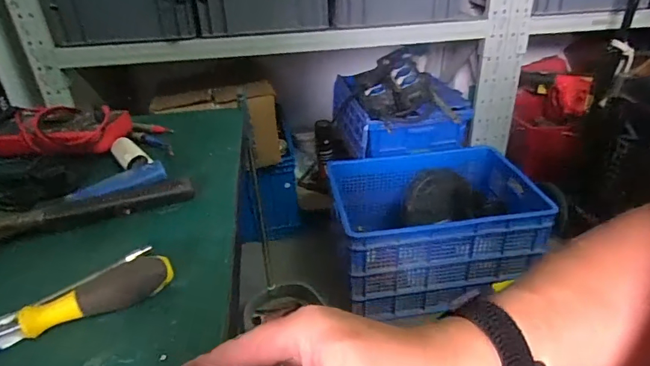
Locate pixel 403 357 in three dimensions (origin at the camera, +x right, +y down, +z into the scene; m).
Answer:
(0.038, 0.085, 0.212)

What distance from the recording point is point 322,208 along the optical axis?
5.706 ft

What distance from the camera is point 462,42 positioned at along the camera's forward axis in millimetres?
1494

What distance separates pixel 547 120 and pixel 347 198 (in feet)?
2.844

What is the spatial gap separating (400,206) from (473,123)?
1.421 ft

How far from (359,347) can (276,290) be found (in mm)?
1193

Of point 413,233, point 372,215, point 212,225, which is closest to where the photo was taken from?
point 212,225

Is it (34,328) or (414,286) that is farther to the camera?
(414,286)

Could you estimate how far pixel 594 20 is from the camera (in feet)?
5.030

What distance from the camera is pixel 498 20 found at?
4.744 ft

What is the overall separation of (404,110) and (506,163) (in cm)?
40.7

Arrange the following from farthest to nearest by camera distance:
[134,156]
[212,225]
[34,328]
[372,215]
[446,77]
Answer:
[446,77] > [372,215] > [134,156] > [212,225] > [34,328]

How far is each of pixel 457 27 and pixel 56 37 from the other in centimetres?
125.6

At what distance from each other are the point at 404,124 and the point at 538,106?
23.64 inches

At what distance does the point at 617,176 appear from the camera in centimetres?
144.2

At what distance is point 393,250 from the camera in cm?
122.4

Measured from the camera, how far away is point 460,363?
0.219 m

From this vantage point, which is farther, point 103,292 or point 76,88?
point 76,88

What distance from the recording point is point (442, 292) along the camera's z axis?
131.9 centimetres

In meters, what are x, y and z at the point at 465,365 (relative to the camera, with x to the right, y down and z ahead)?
(0.071, 0.092, 0.220)

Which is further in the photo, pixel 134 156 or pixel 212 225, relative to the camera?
pixel 134 156

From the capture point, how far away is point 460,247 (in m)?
1.252

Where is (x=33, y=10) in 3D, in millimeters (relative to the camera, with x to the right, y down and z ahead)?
(-842, -498, 1256)
